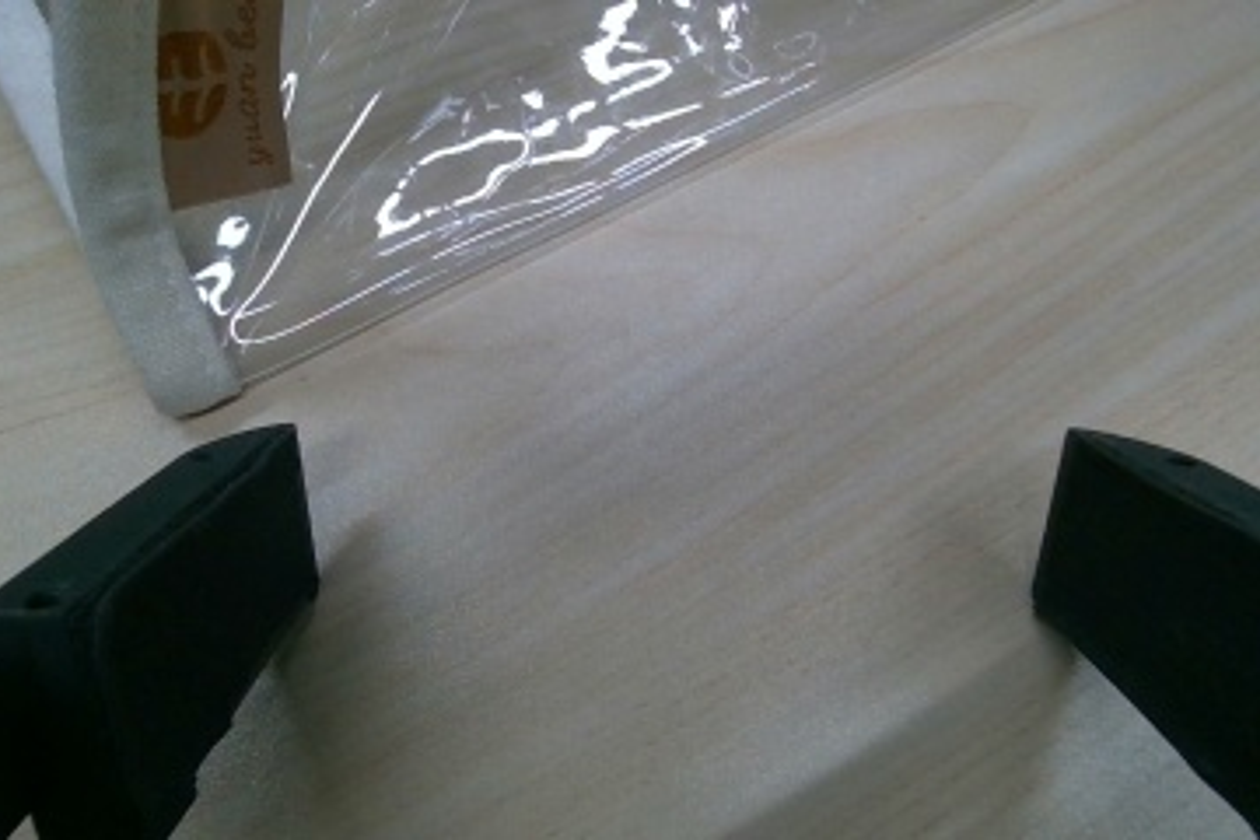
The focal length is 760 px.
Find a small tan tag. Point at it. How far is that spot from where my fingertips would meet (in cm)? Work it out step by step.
Where the fingertips would meet: pixel (670, 470), depth: about 11.4 cm
Small tan tag: pixel (225, 155), depth: about 9.8 cm
Ahead = object depth - fingertip depth = 9.8 - 11.4 = -1.6 cm
Right of the fingertips: about -5.9 cm
Down from the fingertips: about -4.2 cm
Straight-line distance = sqrt(ahead^2 + right^2 + down^2) = sqrt((-1.6)^2 + (-5.9)^2 + (-4.2)^2) = 7.4 cm
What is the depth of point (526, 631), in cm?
9.8
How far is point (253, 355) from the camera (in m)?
0.116
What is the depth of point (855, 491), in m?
0.106
